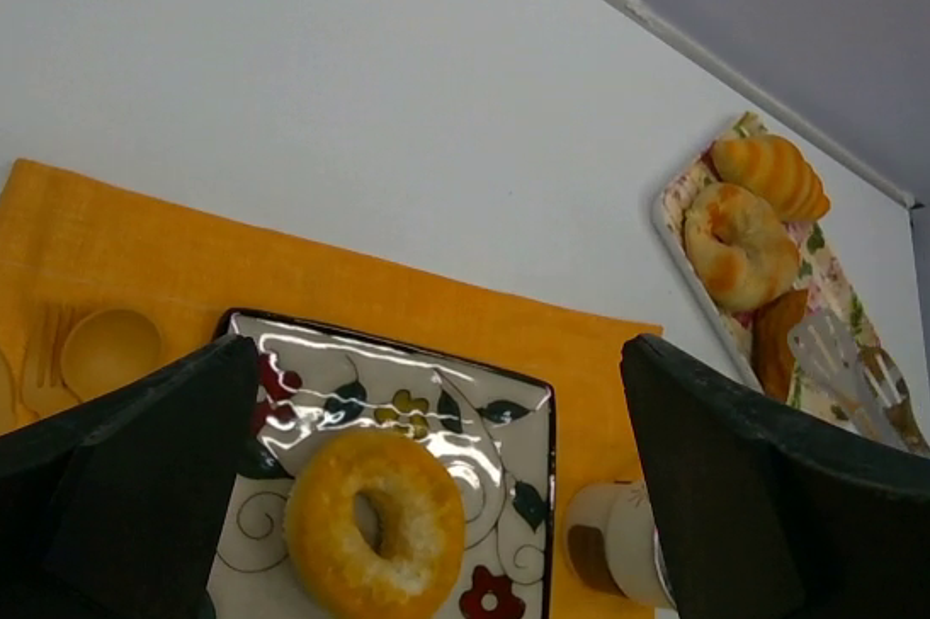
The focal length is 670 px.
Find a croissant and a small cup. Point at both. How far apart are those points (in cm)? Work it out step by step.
Croissant: pixel (764, 164), depth ~ 57.7 cm
Small cup: pixel (614, 546), depth ~ 37.7 cm
Difference in the image plane ~ 30.5 cm
Depth difference = 57.7 - 37.7 = 20.0 cm
Straight-line distance = sqrt(difference in the image plane**2 + depth difference**2) = sqrt(30.5**2 + 20.0**2) = 36.5 cm
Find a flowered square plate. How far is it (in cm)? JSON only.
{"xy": [330, 380], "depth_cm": 34.2}
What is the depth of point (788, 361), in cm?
56.0
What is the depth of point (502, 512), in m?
0.382
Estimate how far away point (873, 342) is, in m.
0.685
